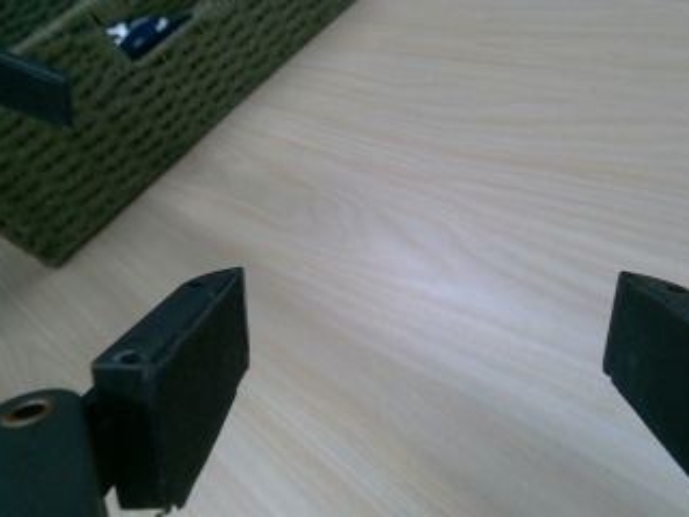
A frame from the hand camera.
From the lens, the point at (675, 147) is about 0.22 m away.
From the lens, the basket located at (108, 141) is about 0.36 m away.
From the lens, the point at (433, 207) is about 0.26 m away.
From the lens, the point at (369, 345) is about 0.22 m away.
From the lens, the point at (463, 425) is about 0.19 m away.
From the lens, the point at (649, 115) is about 0.24 m away.
